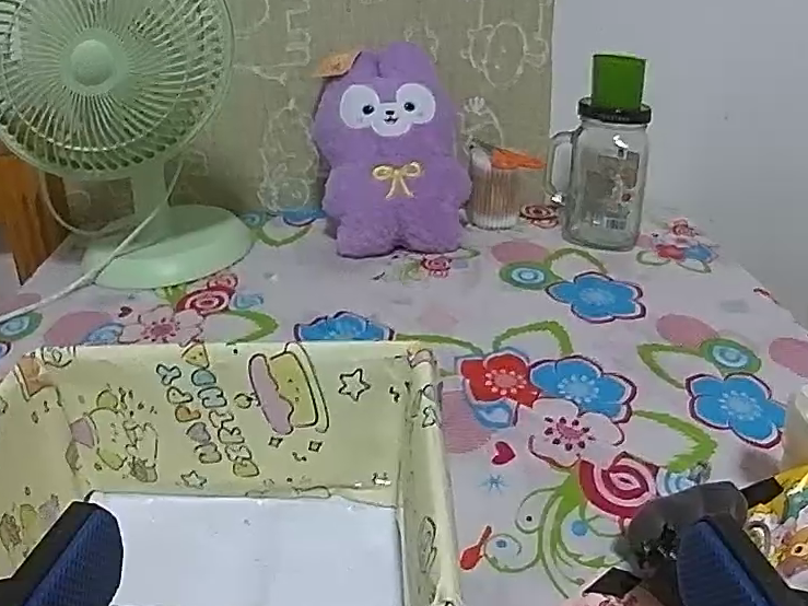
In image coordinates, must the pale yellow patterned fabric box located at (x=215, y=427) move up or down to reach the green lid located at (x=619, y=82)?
up
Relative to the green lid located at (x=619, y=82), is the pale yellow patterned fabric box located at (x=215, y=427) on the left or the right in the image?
left
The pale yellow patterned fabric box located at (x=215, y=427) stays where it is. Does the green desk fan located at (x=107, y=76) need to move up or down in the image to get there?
down
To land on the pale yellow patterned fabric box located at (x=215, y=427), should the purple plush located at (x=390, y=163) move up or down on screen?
down
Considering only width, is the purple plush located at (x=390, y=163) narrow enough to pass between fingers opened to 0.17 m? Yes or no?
yes
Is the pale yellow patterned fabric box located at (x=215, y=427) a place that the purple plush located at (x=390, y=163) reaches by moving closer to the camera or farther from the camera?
closer
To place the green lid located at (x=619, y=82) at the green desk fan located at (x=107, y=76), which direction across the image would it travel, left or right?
left
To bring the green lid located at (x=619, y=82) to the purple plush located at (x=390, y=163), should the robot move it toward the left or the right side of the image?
left
